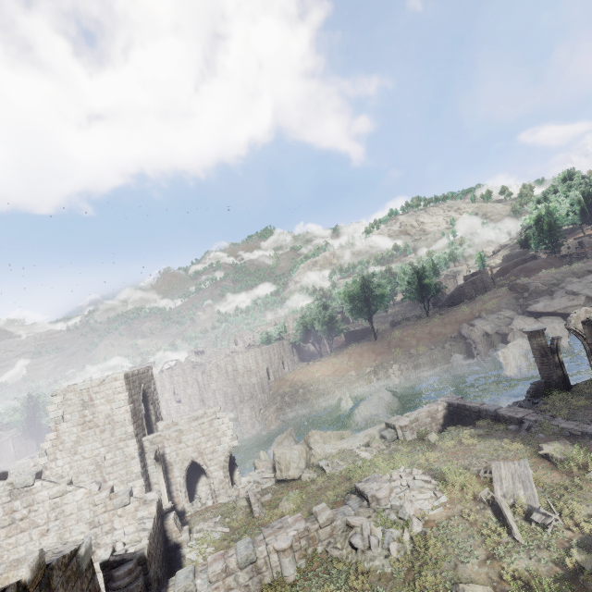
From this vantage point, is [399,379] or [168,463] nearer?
[168,463]

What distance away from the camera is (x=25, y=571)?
493cm

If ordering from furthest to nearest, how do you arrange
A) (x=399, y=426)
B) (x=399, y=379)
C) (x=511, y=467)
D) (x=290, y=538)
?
(x=399, y=379) > (x=399, y=426) > (x=511, y=467) > (x=290, y=538)

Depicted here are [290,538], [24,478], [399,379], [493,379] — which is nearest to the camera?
[290,538]

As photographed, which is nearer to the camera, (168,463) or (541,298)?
(168,463)

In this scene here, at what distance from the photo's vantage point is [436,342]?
47500 millimetres

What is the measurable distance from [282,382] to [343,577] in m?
41.0

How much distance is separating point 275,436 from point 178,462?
18.5 meters

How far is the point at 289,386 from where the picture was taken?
49375 mm

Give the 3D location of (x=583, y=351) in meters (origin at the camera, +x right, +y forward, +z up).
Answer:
(32.41, 33.41, -6.21)

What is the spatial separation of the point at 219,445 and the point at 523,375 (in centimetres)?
3352

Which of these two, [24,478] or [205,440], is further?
[205,440]

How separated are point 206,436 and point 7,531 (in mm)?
9977

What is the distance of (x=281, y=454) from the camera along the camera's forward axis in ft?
63.2

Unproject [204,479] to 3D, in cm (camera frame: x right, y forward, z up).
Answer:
(-711, 2309, -1433)

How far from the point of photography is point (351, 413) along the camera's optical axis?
3372 cm

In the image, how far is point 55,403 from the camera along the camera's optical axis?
18391mm

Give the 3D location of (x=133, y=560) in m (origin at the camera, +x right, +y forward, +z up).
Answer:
(-5.53, 10.08, -8.99)

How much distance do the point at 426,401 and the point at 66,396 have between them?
33542 millimetres

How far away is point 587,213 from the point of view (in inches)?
2869

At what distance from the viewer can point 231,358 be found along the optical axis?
47906mm

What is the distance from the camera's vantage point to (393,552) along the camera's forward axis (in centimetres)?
1084

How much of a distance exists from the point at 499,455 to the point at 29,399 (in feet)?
284
